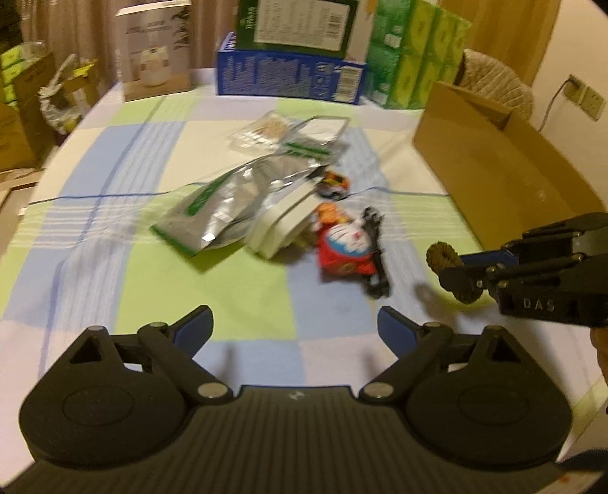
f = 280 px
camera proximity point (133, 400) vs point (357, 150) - Point (133, 400).
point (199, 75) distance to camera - 53.6 cm.
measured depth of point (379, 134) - 45.1 cm.
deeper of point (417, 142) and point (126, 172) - Point (417, 142).
